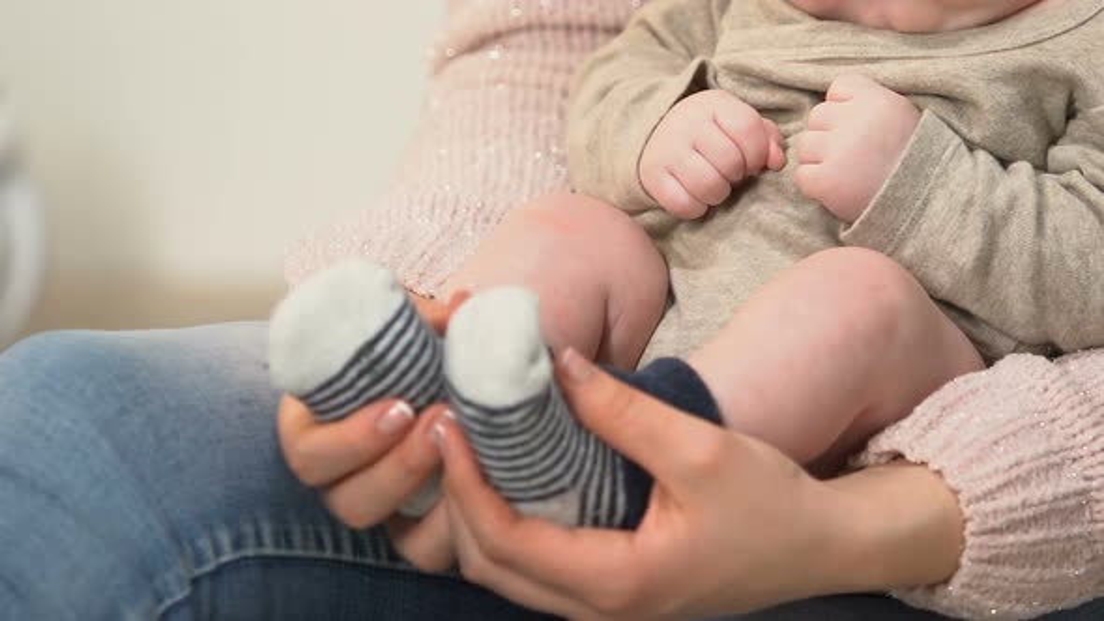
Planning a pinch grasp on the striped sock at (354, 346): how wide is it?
Around 4.9 cm.

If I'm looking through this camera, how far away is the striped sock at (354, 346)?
Around 70.9 cm.

